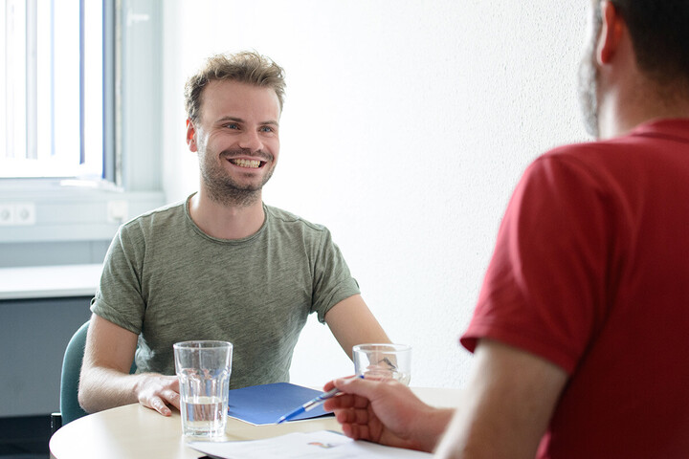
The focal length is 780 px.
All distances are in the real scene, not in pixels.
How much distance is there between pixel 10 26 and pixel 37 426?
69.9 inches

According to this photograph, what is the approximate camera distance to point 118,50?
3705 millimetres

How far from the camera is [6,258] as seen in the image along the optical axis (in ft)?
11.3

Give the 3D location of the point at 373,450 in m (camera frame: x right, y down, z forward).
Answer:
(0.04, 0.28, 1.01)

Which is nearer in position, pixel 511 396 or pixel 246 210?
pixel 511 396

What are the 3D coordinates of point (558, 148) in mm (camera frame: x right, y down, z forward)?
(169, -64, 619)

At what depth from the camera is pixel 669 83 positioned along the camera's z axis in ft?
2.17

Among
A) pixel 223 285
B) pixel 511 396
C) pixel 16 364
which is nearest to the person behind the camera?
pixel 511 396

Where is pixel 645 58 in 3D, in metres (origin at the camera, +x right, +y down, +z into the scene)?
(0.25, -0.14, 0.65)

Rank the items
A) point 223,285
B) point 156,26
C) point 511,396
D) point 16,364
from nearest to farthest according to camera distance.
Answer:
1. point 511,396
2. point 223,285
3. point 16,364
4. point 156,26

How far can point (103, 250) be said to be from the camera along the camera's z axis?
143 inches

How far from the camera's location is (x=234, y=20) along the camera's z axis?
3.03m

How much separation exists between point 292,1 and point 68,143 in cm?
162

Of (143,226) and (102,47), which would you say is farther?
(102,47)

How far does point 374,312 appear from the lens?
2154 millimetres

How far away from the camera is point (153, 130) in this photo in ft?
12.5

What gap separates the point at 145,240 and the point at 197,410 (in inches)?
26.2

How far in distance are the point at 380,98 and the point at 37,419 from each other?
2.13 metres

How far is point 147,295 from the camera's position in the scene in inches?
64.4

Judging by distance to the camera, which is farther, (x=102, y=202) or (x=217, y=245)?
(x=102, y=202)

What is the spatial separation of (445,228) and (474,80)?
333 millimetres

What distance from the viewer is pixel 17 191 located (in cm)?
344

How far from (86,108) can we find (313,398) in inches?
112
